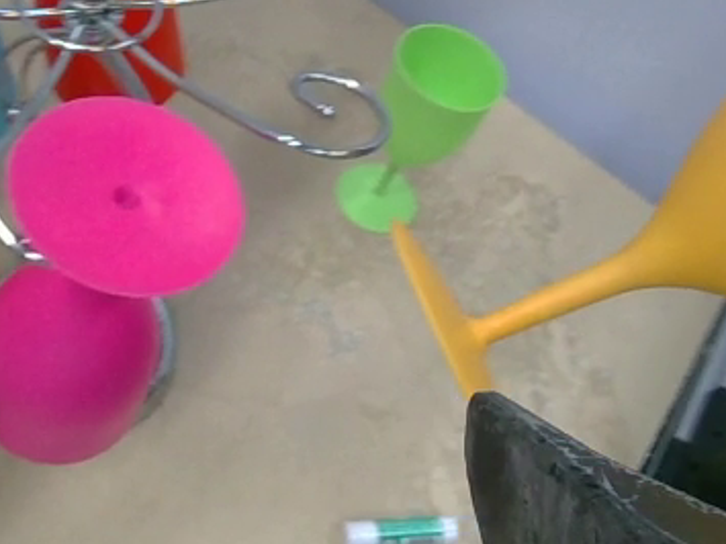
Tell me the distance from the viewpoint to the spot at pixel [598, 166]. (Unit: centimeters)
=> I'd say 83.6 cm.
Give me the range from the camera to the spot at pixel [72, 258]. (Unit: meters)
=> The camera is 0.227 m from the spot at pixel [72, 258].
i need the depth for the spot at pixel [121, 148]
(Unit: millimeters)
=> 254 mm, roughly.
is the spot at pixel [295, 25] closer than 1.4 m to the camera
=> Yes.
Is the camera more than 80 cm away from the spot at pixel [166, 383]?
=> No.
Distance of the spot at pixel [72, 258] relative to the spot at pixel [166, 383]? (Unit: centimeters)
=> It comes to 35.8 cm.
